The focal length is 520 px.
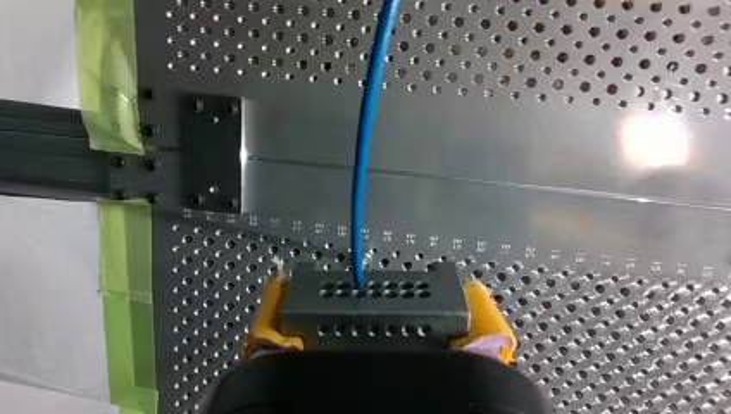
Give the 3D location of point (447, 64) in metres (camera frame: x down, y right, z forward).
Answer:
(-0.122, 0.062, 0.405)

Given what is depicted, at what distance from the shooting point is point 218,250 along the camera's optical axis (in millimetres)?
470

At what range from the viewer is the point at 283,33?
1.363 feet

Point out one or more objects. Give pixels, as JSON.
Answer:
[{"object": "dark grey perforated connector block", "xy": [376, 299]}, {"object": "thin blue cable", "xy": [368, 126]}]

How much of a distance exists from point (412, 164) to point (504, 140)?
0.075 metres

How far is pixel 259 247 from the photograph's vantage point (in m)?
0.464

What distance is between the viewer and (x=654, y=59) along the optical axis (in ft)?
1.266

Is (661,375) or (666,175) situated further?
(661,375)

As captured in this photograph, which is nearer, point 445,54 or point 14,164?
point 445,54

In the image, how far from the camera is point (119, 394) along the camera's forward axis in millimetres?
523

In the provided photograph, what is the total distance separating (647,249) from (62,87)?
50.8 cm

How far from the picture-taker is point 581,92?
15.67 inches

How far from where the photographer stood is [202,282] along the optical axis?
0.480m

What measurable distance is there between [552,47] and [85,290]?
1.528ft

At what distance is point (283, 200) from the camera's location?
1.478 feet

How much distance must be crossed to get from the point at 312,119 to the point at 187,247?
0.166 m

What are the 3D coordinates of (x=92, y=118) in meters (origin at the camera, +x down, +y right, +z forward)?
(-0.089, -0.237, 0.450)

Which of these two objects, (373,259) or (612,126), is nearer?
(612,126)
